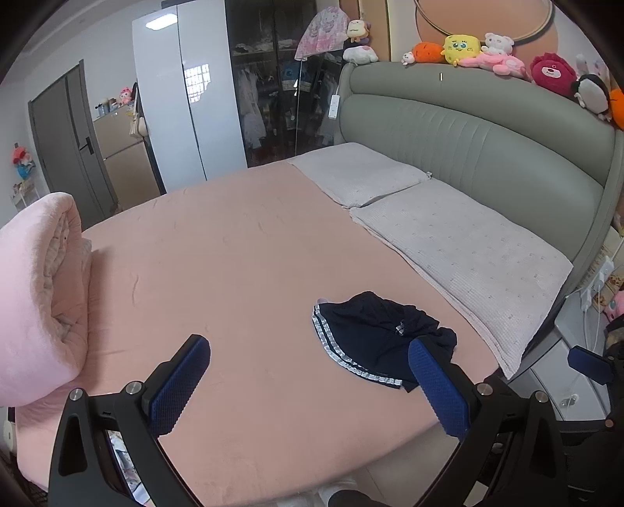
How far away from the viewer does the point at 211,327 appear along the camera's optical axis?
0.491m

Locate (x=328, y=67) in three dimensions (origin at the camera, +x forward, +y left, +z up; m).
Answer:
(1.572, -0.179, 1.746)

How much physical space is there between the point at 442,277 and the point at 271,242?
48.1 centimetres

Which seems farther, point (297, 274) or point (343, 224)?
point (343, 224)

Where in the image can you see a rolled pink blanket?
[39,293]

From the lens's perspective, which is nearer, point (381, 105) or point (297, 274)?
point (297, 274)

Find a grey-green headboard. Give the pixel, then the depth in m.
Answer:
(488, 137), 0.538 m

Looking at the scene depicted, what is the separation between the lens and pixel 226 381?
1.303 ft

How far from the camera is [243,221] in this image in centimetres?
81.1

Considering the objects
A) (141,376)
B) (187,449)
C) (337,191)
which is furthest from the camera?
(337,191)

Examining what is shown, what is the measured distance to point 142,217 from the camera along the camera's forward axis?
94.0cm

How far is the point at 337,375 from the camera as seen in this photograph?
1.295 feet

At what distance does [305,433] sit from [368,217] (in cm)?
62.2

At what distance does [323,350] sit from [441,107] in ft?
3.169

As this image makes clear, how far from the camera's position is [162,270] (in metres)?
0.654

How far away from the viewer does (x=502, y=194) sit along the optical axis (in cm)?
54.8

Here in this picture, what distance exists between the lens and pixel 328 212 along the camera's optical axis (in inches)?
31.95

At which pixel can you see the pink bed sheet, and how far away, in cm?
[234, 254], 67.9 cm

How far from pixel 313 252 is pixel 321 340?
276 mm

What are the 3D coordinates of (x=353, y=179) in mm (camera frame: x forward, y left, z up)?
(884, -175, 338)
